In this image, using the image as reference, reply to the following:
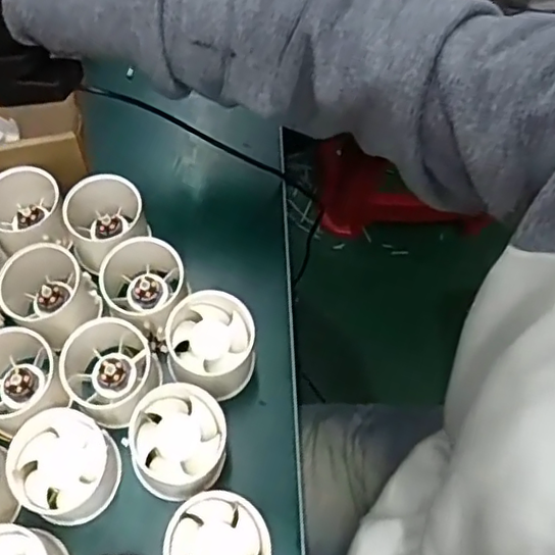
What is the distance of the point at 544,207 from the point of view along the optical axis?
0.26m

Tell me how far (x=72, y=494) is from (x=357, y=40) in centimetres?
28.0

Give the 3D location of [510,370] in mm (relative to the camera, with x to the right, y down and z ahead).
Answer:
(106, 41, 306)

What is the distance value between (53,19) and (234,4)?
11.0 cm

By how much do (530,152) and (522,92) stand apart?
0.082ft

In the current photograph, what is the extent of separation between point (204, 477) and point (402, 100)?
8.73 inches

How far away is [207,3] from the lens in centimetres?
31.7

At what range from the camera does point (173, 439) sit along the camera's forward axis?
348 millimetres

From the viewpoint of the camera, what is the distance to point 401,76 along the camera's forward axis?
0.28m

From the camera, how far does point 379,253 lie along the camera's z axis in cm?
124.8

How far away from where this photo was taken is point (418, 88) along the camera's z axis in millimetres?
281

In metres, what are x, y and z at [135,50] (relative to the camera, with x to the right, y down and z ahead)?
(-0.084, -0.134, 0.338)

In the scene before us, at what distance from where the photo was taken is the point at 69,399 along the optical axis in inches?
13.18

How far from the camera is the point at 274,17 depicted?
0.32m

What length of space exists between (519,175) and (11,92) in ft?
0.97

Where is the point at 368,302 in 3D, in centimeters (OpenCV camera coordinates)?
(17.9, 4.3, 129.3)

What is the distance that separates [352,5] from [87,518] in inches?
12.52

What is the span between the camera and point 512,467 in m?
0.29
